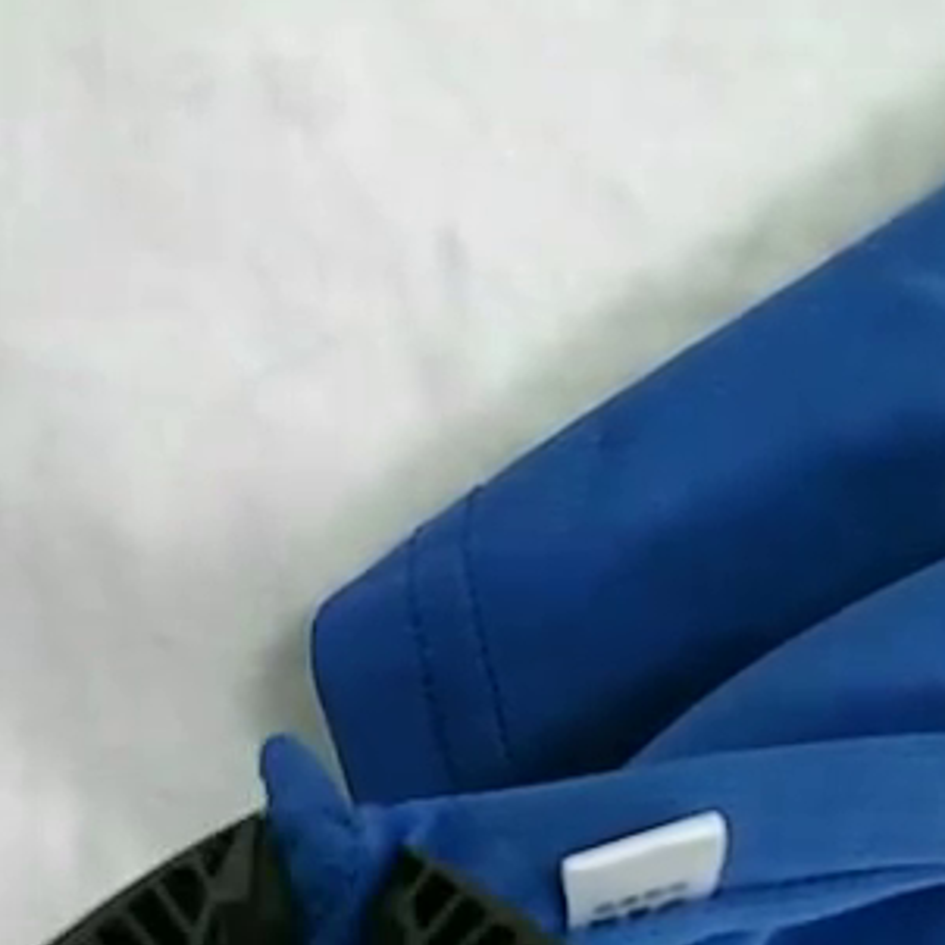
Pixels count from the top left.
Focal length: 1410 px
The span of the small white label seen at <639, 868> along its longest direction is 1.7cm.
